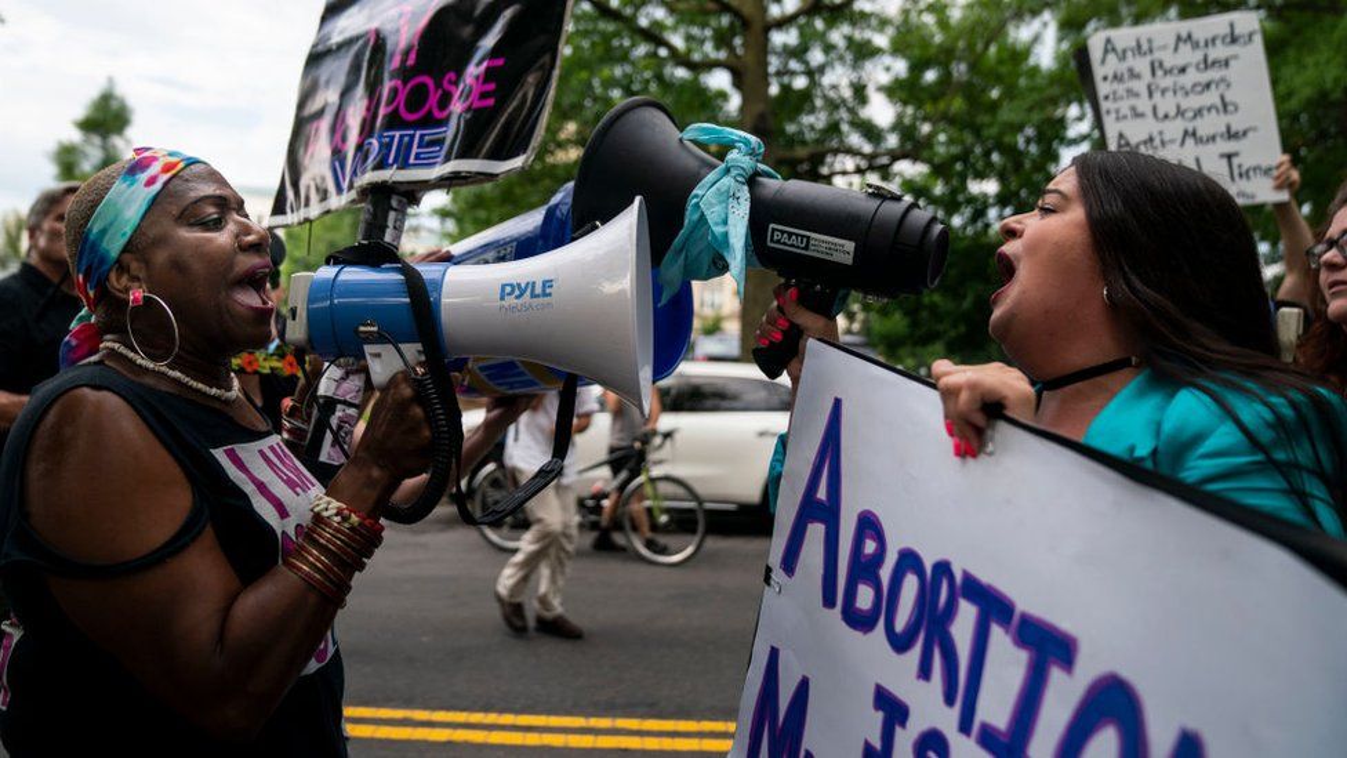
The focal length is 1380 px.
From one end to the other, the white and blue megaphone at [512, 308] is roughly 1.4 ft.
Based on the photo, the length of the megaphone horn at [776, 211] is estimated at 1.3 ft.
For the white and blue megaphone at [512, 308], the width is 0.6 ft.
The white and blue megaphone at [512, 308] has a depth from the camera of 4.6 ft.
